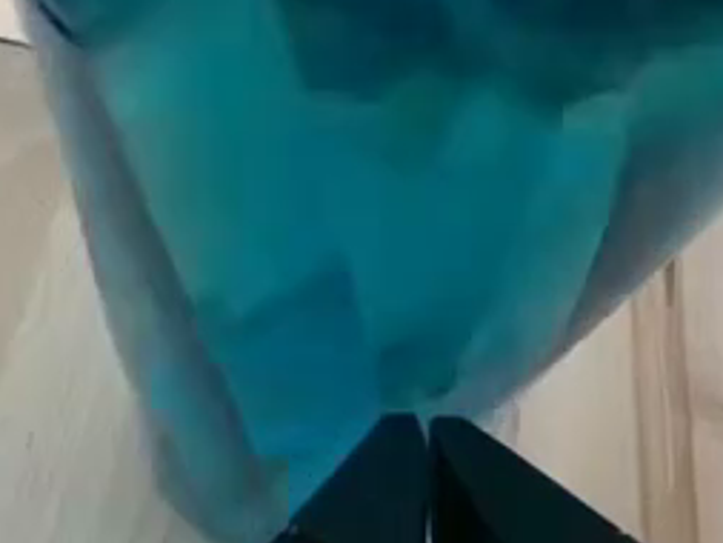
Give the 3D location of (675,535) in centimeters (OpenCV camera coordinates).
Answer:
(12.3, 10.4, 36.2)

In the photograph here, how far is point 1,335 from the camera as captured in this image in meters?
0.201

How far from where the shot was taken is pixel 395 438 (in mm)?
97

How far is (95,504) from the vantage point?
0.611 feet

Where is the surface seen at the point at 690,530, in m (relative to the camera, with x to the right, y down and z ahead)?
(0.129, 0.102, 0.364)

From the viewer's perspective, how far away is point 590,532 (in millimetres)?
74

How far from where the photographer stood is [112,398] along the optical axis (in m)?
0.198

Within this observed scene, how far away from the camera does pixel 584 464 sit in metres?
0.371

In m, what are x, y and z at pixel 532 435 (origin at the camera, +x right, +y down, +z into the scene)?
(0.069, 0.066, 0.373)

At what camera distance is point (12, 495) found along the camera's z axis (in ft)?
0.604

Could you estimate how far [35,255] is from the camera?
0.695 feet

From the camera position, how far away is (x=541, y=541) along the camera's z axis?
0.239 feet
